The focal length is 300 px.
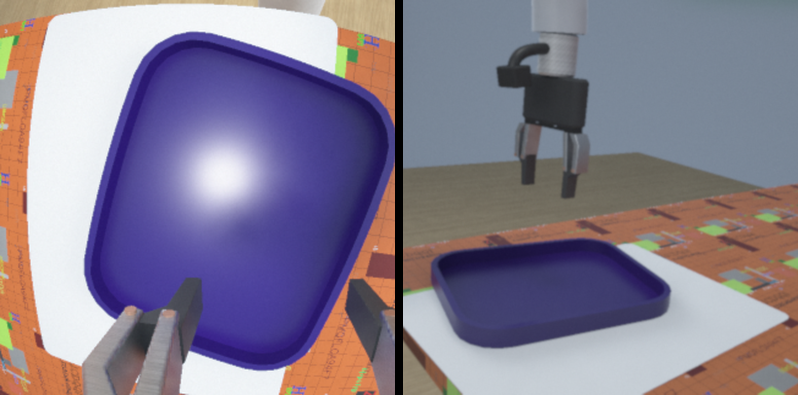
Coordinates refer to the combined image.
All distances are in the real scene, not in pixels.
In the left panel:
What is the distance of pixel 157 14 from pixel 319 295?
30.3cm

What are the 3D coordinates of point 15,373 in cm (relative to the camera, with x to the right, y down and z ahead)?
(-30.0, 26.9, 36.3)

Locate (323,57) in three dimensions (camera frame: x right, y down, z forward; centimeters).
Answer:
(10.4, -12.1, 22.4)

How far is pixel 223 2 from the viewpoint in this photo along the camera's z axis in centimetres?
108.7

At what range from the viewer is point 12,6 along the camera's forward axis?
4.274 ft

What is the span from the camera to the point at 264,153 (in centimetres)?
24.3

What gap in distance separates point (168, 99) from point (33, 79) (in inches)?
6.54

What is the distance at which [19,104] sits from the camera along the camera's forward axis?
29.1 cm

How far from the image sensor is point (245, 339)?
269 millimetres

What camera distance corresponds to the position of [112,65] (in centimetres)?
26.3

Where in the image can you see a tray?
(237, 195)

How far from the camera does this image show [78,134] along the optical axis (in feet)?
0.913

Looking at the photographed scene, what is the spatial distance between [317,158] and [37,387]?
0.490 metres

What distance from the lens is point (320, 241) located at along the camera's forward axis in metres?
0.242
